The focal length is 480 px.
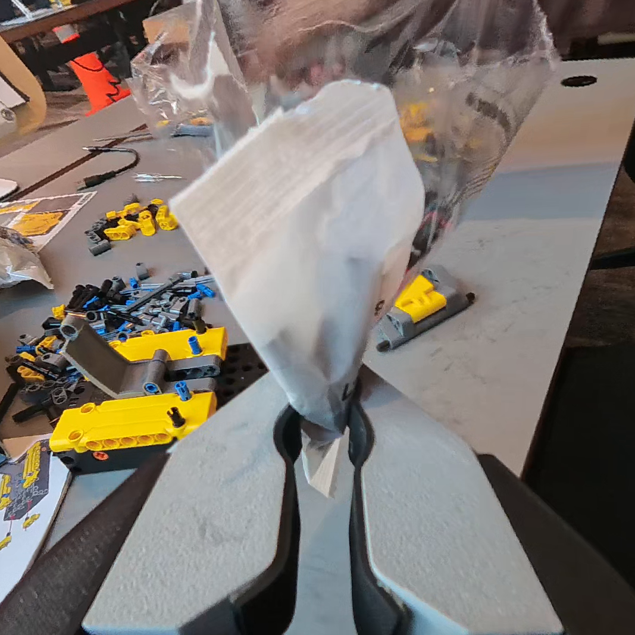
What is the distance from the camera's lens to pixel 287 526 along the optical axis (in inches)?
2.91

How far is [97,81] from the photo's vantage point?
3.361 metres

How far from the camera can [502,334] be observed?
10.35 inches

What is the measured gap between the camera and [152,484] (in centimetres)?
8.3

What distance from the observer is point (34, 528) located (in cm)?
20.7

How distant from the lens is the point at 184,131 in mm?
659
